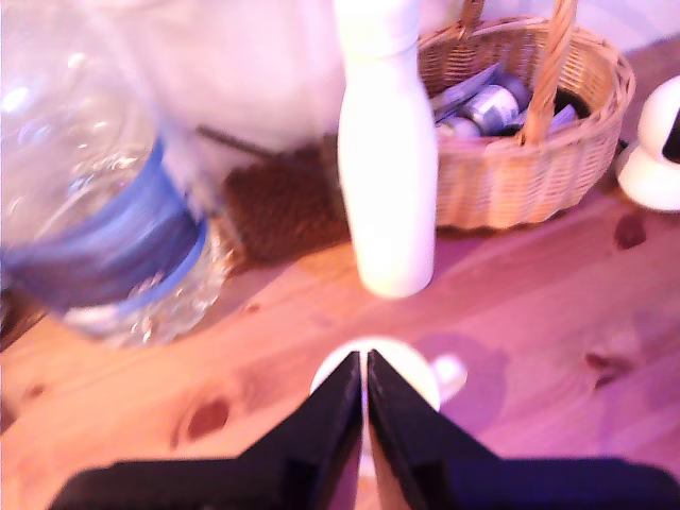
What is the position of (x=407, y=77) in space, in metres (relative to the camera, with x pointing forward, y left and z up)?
(0.260, -0.037, 0.096)

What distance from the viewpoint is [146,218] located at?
1.073 feet

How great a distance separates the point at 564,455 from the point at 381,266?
188mm

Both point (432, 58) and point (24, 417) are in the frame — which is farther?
point (432, 58)

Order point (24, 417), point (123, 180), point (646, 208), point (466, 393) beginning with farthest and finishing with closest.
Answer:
point (646, 208) > point (24, 417) > point (466, 393) > point (123, 180)

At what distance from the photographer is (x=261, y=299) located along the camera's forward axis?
449 millimetres

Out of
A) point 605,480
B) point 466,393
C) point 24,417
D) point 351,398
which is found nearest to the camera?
point 605,480

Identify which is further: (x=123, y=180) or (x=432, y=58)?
(x=432, y=58)

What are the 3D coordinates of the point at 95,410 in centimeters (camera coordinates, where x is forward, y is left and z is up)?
(40.9, 20.5, -13.1)

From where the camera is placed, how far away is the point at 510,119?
0.433m

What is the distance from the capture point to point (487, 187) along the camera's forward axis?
0.390 meters

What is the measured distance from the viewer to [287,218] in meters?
0.438

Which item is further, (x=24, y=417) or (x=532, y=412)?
(x=24, y=417)

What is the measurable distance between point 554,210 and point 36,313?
495 mm

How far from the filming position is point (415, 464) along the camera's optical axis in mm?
76

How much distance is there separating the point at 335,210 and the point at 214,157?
12.7 centimetres

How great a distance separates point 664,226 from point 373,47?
1.132 feet

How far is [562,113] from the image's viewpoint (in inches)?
16.75

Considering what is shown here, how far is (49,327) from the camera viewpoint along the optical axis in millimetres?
462

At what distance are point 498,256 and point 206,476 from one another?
417mm

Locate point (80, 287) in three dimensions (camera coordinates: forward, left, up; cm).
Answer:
(33.5, 17.8, -2.2)

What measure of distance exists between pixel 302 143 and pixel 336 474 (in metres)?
0.424

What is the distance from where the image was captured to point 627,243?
431 mm
